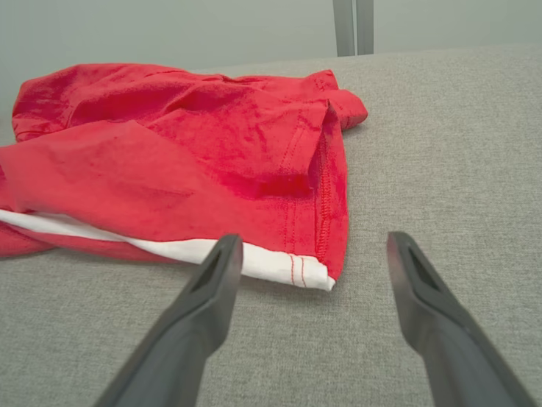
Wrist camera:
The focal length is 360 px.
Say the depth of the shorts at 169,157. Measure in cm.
23.9 cm.
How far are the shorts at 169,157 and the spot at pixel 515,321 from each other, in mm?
215 mm.
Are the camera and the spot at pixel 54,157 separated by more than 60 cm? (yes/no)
No.
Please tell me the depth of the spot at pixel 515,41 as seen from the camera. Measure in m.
0.664 m.
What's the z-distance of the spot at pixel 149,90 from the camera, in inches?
11.4 in.
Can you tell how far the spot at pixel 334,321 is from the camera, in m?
0.180 m.
